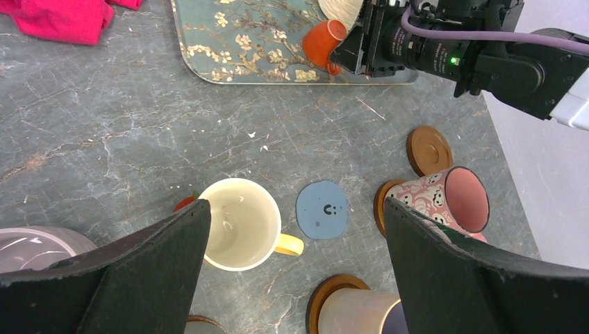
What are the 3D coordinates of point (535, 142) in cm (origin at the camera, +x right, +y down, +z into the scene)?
(52.2, -5.5, 65.6)

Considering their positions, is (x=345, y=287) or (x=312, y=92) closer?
(x=345, y=287)

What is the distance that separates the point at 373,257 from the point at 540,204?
1.579 ft

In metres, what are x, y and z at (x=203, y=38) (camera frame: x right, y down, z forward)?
(-0.132, -0.177, 0.409)

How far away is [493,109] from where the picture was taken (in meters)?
0.72

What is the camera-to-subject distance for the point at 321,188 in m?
0.43

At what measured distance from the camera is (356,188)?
0.47 meters

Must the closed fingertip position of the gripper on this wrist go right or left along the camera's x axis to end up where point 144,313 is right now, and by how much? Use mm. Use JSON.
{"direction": "left", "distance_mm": 43}

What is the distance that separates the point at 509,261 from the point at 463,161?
0.61 metres

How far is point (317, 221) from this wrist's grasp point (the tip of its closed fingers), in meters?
0.27

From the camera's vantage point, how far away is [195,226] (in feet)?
0.42

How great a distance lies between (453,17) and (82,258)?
1.132 feet

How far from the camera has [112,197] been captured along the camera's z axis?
315 millimetres

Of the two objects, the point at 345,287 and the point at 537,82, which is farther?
the point at 345,287

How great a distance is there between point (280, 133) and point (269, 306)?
0.23m

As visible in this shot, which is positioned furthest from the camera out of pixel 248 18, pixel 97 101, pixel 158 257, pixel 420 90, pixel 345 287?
pixel 420 90

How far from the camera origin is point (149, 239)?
0.306 ft

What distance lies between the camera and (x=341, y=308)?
340mm

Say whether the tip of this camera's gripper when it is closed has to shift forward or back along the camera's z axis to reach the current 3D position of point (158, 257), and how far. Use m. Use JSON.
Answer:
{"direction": "back", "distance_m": 0.056}

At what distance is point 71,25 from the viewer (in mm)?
316

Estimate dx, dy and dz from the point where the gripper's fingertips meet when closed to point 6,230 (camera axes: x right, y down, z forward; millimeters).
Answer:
(-197, 24, 53)

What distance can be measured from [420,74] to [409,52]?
31.4 cm

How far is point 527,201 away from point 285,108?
613 mm

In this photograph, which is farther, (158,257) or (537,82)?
(537,82)

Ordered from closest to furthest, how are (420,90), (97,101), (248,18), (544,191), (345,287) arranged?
1. (97,101)
2. (345,287)
3. (248,18)
4. (420,90)
5. (544,191)

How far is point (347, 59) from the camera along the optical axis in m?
0.42

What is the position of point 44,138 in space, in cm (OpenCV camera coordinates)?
(-25.9, -3.0, 30.2)
